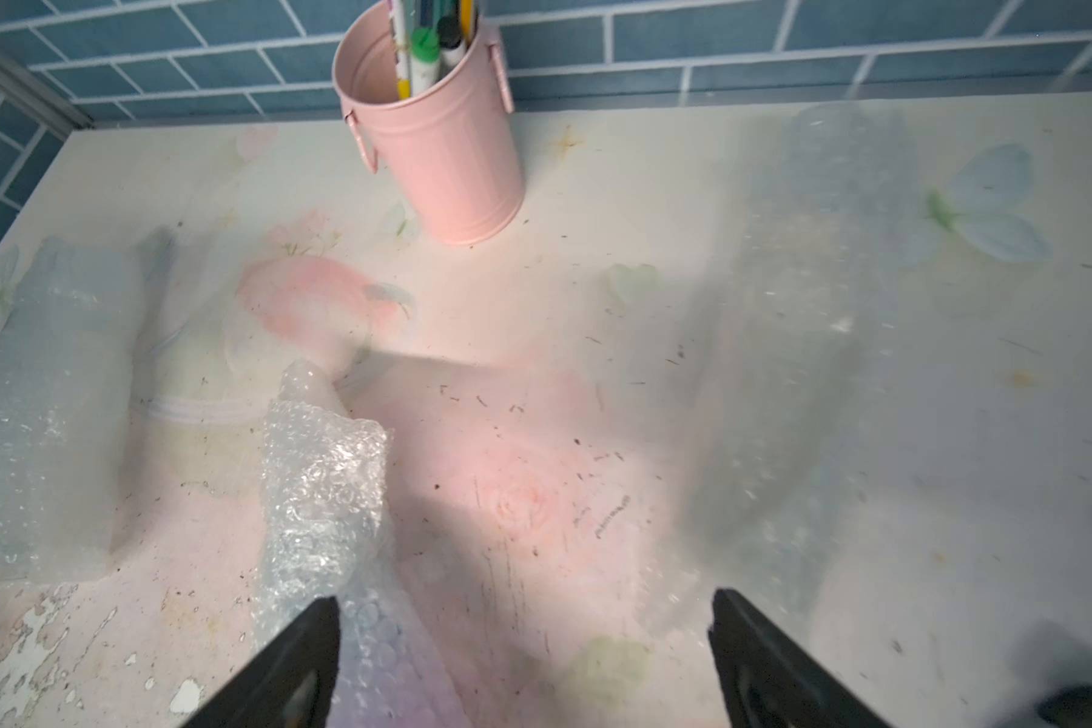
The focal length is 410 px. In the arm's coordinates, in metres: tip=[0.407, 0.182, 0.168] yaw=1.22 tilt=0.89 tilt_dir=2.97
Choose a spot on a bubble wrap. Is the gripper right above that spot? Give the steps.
Bubble wrap: pixel (325, 453)
Going straight down, the gripper lands at: (576, 585)
Offset right in the picture ≈ -0.125 m
Offset up in the picture ≈ 0.061 m
Picture right, in the arm's axes = (cos(yaw), sin(yaw)) = (cos(1.22), sin(1.22)) = (0.344, 0.939)
Picture up, in the arm's axes = (-sin(yaw), cos(yaw)) = (-0.939, 0.344)
Move = offset right * picture right + offset up * picture up = -0.125 * (0.344, 0.939) + 0.061 * (-0.939, 0.344) = (-0.100, -0.096) m
Target = tip + move = (0.407, 0.182) + (-0.100, -0.096) = (0.307, 0.086) m
Length of the move = sqrt((-0.100)^2 + (-0.096)^2) = 0.139 m
Lined up (within 0.02 m)? 0.139 >= 0.02, so no
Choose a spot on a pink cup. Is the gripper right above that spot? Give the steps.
Pink cup: pixel (438, 134)
Going straight down, the gripper lands at: (576, 585)
Offset right in the picture ≈ -0.060 m
Offset up in the picture ≈ 0.230 m
Picture right, in the arm's axes = (cos(yaw), sin(yaw)) = (cos(1.22), sin(1.22)) = (0.344, 0.939)
Picture up, in the arm's axes = (-sin(yaw), cos(yaw)) = (-0.939, 0.344)
Move = offset right * picture right + offset up * picture up = -0.060 * (0.344, 0.939) + 0.230 * (-0.939, 0.344) = (-0.237, 0.023) m
Target = tip + move = (0.407, 0.182) + (-0.237, 0.023) = (0.170, 0.205) m
Length of the move = sqrt((-0.237)^2 + 0.023^2) = 0.238 m
Lined up (within 0.02 m)? 0.238 >= 0.02, so no
